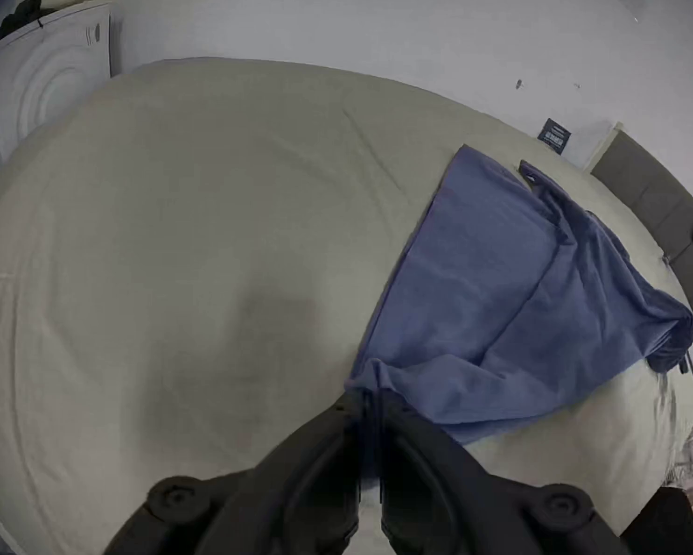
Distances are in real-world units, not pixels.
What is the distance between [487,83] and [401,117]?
69.4 centimetres

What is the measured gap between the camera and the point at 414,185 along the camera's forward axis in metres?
0.262

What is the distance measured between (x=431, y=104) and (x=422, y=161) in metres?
0.437

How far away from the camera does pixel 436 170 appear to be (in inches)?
11.86

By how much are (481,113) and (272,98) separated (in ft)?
2.568

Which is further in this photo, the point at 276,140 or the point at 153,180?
the point at 276,140

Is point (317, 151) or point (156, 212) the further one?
point (317, 151)

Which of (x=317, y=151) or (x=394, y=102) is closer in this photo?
(x=317, y=151)

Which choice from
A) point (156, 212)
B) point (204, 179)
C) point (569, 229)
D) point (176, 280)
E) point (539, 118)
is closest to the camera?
point (176, 280)

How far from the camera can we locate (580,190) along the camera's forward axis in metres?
0.519

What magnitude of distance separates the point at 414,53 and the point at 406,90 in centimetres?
22.3

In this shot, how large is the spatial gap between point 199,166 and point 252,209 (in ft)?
0.299

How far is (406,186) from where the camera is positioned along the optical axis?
10.12 inches

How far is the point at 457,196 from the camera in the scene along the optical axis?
0.264 metres

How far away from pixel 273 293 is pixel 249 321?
0.022 metres

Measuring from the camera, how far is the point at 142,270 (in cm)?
14.2

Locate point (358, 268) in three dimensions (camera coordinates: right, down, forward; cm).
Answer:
(0.8, -0.6, 17.8)

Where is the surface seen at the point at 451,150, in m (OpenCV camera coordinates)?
(0.163, -0.205, 0.369)

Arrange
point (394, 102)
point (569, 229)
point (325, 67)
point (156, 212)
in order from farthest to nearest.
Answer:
point (325, 67) > point (394, 102) > point (569, 229) > point (156, 212)

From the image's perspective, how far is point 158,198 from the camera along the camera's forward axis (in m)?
0.182

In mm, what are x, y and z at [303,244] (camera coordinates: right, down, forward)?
(-30, -23, 181)

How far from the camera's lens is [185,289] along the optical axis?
0.466 ft

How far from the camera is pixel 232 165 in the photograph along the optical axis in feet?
0.738
